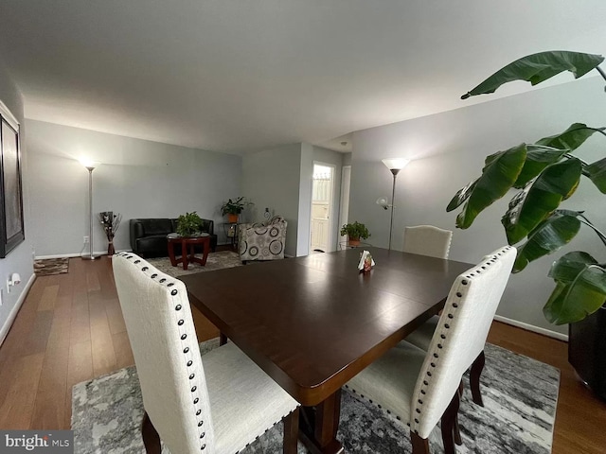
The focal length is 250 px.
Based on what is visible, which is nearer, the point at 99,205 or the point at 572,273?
the point at 572,273

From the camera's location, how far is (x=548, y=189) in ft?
3.49

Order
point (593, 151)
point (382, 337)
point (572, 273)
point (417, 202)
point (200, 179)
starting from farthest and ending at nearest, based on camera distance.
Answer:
point (200, 179)
point (417, 202)
point (593, 151)
point (572, 273)
point (382, 337)

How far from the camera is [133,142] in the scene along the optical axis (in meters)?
5.17

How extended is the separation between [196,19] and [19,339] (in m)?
2.82

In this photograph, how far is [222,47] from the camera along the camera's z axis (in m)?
1.96

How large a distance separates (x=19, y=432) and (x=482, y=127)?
14.1 feet

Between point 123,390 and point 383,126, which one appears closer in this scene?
point 123,390

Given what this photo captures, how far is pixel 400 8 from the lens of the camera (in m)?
1.51

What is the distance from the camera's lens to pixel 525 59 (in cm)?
121

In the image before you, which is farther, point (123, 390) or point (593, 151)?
point (593, 151)

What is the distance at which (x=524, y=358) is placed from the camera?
2.05 m

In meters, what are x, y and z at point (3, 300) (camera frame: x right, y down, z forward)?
(-2.44, 0.60, 2.04)

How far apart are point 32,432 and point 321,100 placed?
3328 mm

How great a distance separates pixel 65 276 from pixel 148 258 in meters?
1.28

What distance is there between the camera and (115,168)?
5.00 m

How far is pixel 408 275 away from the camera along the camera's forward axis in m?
1.63

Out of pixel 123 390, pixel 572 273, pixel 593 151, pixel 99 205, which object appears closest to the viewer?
pixel 572 273

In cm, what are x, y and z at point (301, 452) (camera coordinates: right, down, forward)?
(-1, 108, 120)

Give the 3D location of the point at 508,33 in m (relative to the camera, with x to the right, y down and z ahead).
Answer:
(1.39, -1.31, 1.70)

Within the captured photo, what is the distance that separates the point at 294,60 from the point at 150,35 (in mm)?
1076

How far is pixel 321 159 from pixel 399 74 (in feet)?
10.4

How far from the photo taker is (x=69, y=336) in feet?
6.97
